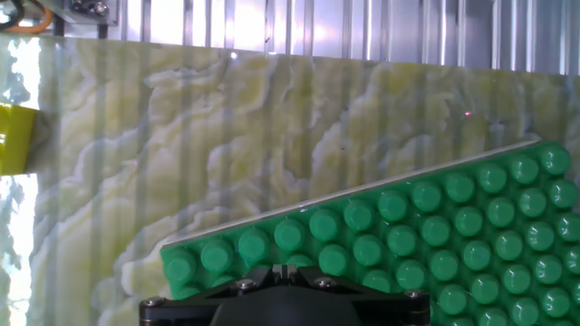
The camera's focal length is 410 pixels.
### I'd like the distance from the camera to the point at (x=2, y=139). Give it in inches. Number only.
13.6

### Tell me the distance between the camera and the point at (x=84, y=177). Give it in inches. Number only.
15.4

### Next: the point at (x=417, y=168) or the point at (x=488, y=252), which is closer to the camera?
point at (x=488, y=252)

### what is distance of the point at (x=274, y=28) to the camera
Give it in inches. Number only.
16.3

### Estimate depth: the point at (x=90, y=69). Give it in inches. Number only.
15.4

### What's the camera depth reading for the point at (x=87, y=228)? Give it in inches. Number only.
15.4

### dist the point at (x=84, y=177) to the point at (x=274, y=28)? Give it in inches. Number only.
9.2

